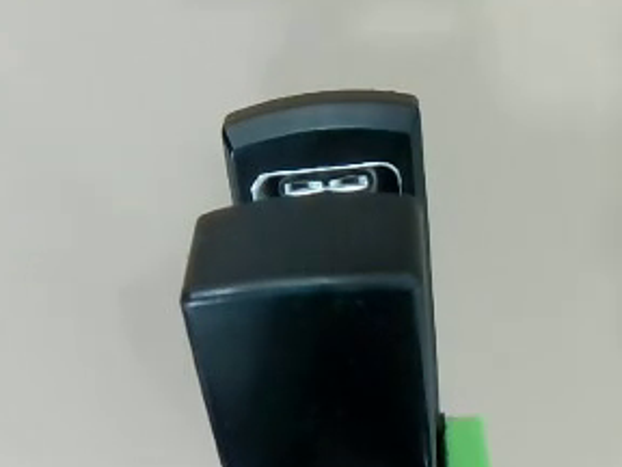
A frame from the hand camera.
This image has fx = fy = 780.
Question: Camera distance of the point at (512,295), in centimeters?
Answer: 25.6 centimeters

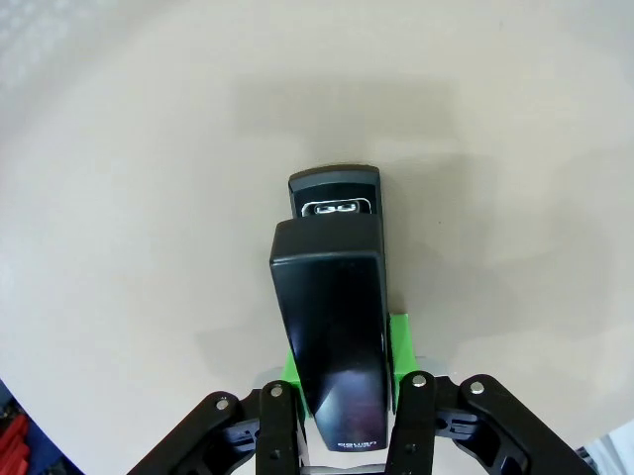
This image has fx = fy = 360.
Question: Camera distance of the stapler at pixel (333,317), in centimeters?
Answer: 9.5 centimeters

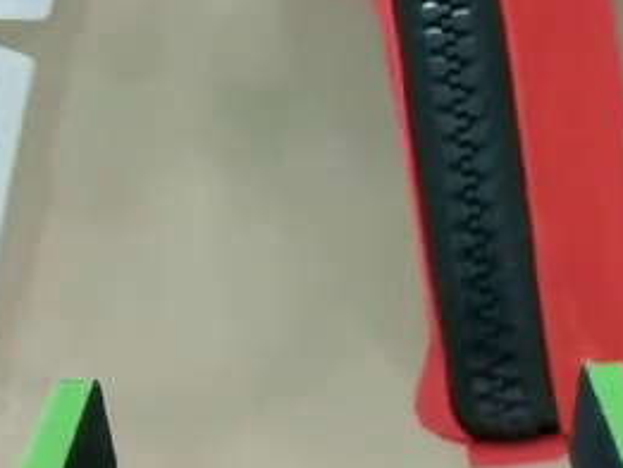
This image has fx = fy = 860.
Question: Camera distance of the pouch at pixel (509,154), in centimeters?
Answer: 22.5 centimeters

